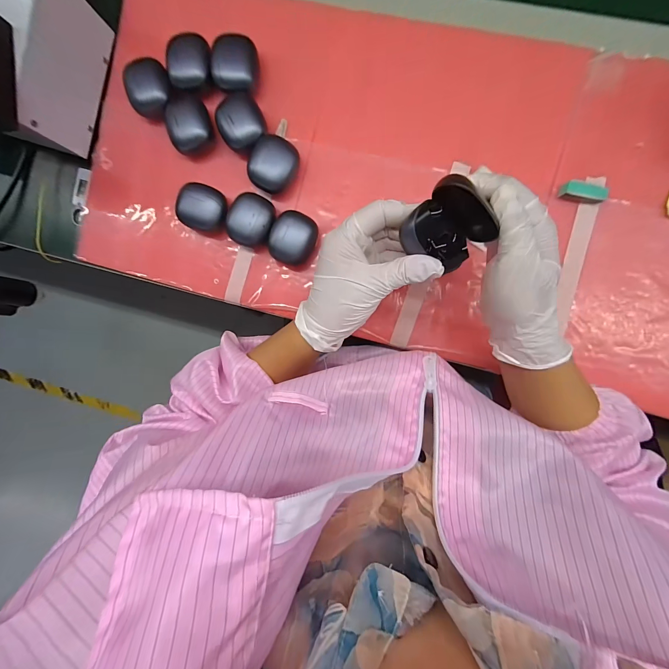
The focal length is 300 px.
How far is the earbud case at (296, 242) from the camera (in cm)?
33.6
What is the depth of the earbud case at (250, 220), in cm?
34.1
